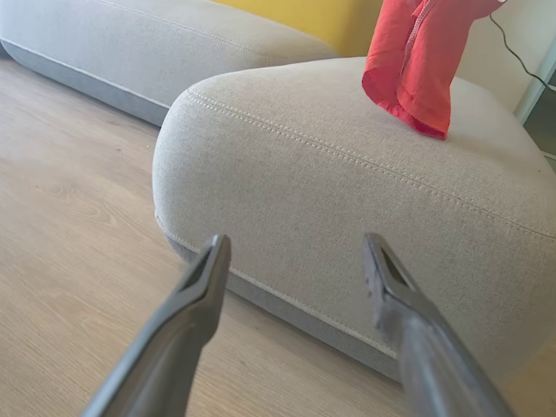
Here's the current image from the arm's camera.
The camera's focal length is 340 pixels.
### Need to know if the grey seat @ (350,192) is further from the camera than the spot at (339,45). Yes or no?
no

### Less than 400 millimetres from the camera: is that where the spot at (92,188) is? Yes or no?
no

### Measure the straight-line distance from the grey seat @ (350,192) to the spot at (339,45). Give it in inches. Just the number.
38.7

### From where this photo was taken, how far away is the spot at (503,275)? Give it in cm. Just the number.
31.7

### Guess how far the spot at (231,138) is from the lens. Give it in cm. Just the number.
41.1

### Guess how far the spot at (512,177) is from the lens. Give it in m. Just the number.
0.346

